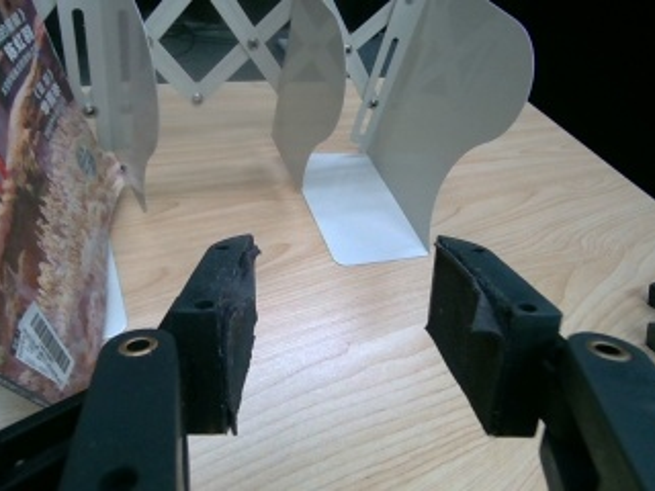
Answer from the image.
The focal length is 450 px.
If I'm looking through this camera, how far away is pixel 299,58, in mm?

About 316 mm.

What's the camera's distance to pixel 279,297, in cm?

About 30.2 cm.

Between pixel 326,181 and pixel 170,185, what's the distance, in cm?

About 13.4 cm.

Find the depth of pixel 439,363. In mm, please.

About 300 mm.

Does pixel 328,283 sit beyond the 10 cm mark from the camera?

Yes.

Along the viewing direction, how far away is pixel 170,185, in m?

About 0.347 m.

